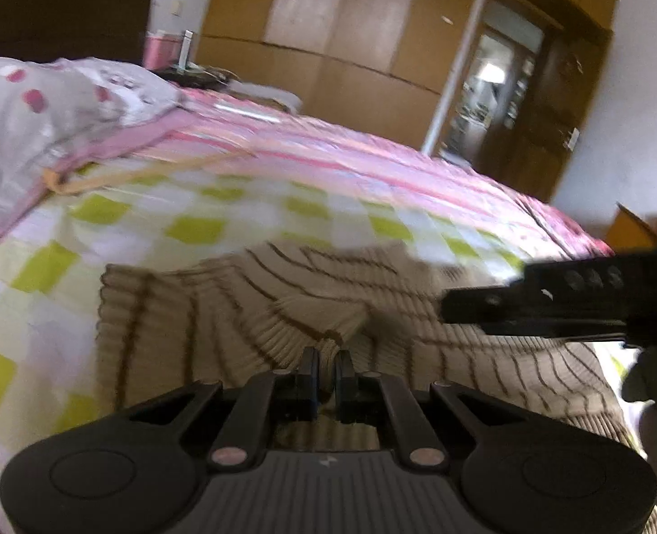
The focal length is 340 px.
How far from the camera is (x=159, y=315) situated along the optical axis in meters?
0.187

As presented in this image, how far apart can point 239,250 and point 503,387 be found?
25.1 cm

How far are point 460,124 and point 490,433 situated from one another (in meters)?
6.497

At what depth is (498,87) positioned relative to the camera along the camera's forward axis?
384.5 cm

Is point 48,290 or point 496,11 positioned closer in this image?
point 48,290

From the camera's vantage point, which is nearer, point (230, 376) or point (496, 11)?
point (230, 376)

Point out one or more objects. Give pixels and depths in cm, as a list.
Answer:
- green-and-white checked cover [53, 258]: 20.6 cm
- doorway [492, 87]: 407.7 cm

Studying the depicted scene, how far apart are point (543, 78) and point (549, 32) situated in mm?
616

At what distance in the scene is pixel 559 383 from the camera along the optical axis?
24.4 centimetres

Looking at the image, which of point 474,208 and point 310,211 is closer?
point 310,211

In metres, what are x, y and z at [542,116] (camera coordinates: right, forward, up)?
(1.896, 2.328, 1.352)

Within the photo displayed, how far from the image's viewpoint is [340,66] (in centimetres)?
189.0

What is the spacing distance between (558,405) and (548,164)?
9.031ft

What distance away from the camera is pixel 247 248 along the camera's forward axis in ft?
0.984

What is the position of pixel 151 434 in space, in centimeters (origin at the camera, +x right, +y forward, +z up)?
(-3.9, 6.0, -3.6)

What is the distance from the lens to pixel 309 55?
1845 millimetres

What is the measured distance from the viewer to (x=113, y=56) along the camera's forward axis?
2.659 feet

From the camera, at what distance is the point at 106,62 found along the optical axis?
0.501 metres
